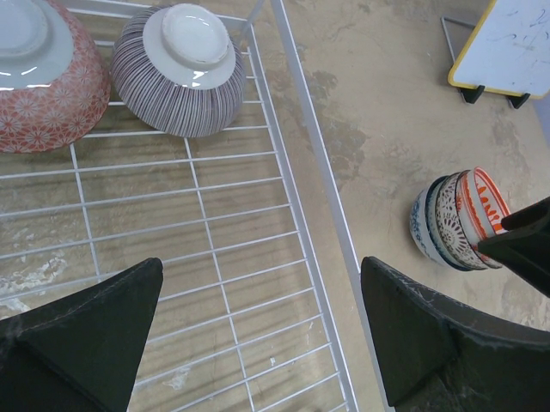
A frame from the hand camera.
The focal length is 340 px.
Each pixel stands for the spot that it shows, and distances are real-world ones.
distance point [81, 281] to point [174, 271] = 7.3cm
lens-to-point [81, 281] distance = 26.3cm
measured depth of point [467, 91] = 54.9cm
